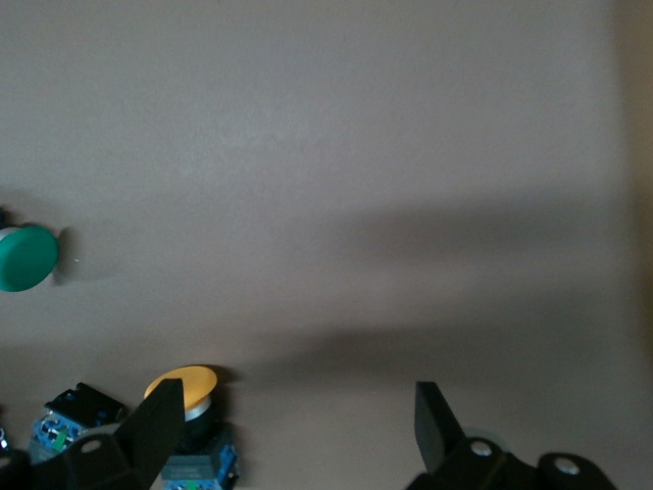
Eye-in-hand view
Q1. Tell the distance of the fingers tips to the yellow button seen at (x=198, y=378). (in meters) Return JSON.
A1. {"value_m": 0.086}

